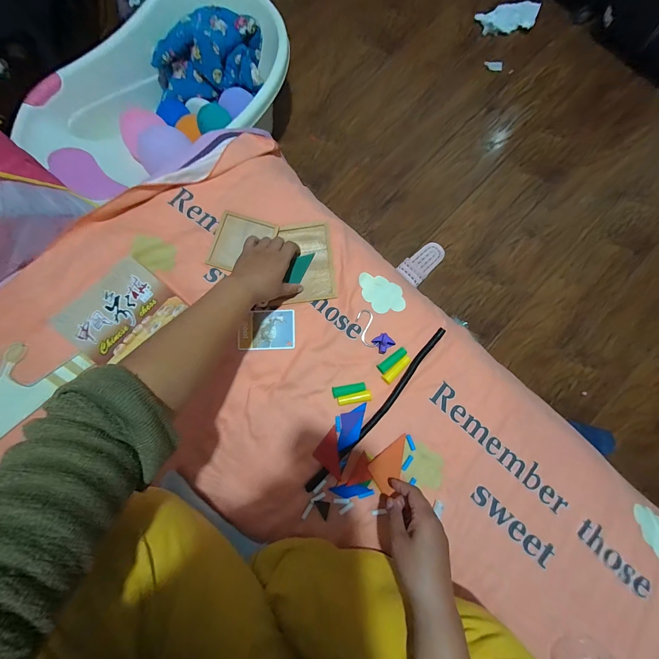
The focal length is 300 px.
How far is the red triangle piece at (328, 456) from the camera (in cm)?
48.8
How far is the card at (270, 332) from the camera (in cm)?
51.9
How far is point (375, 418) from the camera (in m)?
0.49
